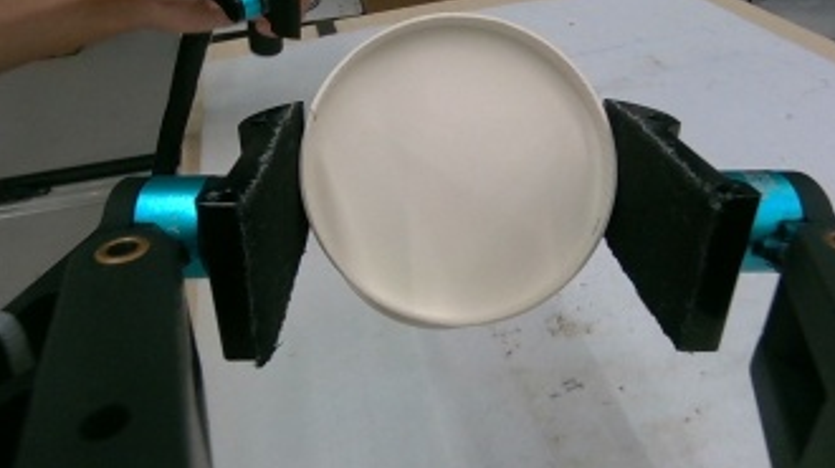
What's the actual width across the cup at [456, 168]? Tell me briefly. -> The cup at [456, 168] measures 5.4 centimeters across.
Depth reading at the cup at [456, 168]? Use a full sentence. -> From the look of it, the cup at [456, 168] is 9.6 centimeters from the camera.
